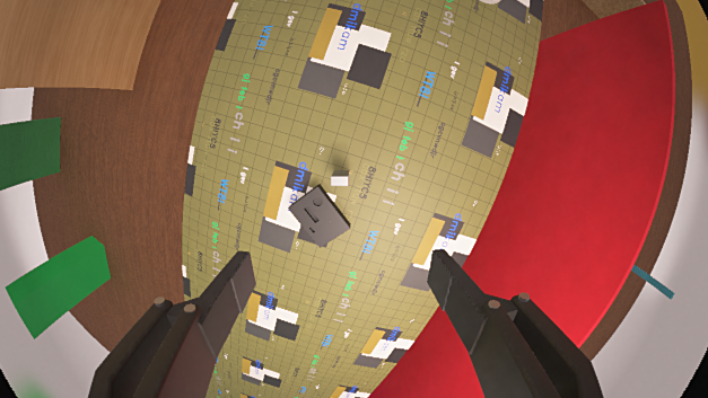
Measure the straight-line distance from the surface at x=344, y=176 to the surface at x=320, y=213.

8.8 centimeters

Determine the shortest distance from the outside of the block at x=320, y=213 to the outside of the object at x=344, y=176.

2.6 centimeters

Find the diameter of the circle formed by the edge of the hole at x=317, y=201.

1.6 centimeters

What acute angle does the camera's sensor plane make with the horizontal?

17°

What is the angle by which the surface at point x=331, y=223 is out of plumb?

90°

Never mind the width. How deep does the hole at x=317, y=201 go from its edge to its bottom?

0.5 centimeters

